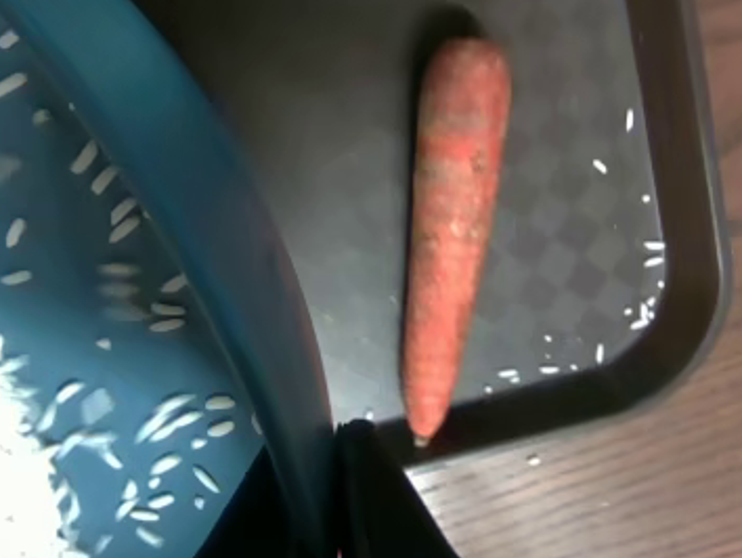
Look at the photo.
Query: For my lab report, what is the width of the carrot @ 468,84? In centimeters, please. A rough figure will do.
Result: 2 centimeters.
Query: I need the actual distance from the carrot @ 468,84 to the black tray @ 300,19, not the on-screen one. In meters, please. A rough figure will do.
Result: 0.06 meters.
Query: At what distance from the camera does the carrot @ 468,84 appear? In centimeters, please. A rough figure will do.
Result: 20 centimeters.
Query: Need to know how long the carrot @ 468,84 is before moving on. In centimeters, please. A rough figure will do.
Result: 13 centimeters.
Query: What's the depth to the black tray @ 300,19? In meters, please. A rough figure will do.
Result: 0.21 meters.
